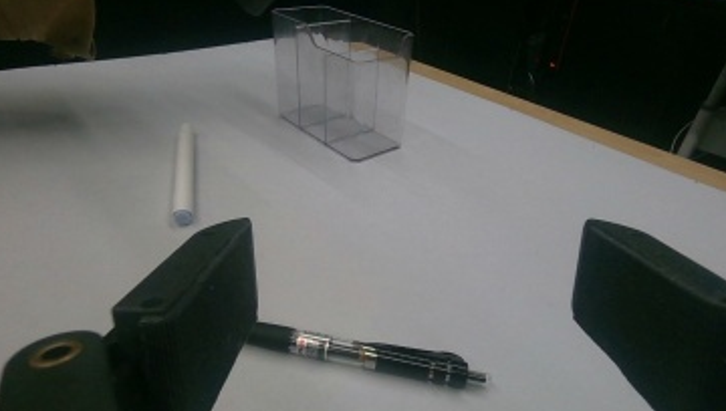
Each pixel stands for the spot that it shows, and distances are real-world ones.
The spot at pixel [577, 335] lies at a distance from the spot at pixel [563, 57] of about 208.7 centimeters.
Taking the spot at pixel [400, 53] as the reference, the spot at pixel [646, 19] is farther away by 124.9 centimeters.
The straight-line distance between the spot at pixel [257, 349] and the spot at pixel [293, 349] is 1.9 centimeters.
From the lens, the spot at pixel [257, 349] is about 21.1 centimeters away.
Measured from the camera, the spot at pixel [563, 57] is 200.3 centimeters away.
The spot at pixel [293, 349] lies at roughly 20.6 centimeters from the camera.
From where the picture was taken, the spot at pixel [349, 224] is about 30.1 centimeters away.
